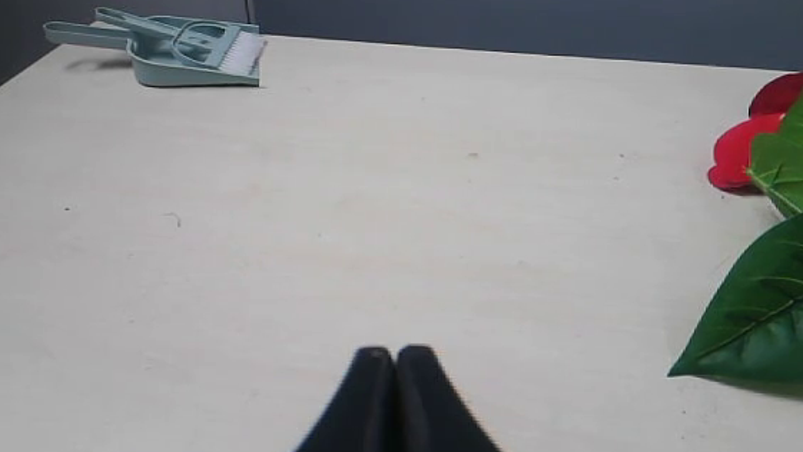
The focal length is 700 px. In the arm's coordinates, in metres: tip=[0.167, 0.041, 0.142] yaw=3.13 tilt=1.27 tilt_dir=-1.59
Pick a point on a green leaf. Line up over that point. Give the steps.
Green leaf: at (770, 326)
Where the gripper would land: below the picture
Offset right in the picture ~ 0.181 m
Offset up in the picture ~ 0.153 m
Picture right, in the arm's axes = (cos(yaw), sin(yaw)) = (cos(3.13), sin(3.13)) = (-1.000, 0.012)
Picture up, in the arm's axes = (-sin(yaw), cos(yaw)) = (-0.012, -1.000)
Move = offset right * picture right + offset up * picture up = 0.181 * (-1.000, 0.012) + 0.153 * (-0.012, -1.000) = (-0.183, -0.151) m
New position = tip + move = (0.167, 0.041) + (-0.183, -0.151) = (-0.016, -0.110) m
Distance to move = sqrt((-0.183)**2 + (-0.151)**2) = 0.237 m
Lined up before the move (within 0.02 m)? 0.237 >= 0.02, so no
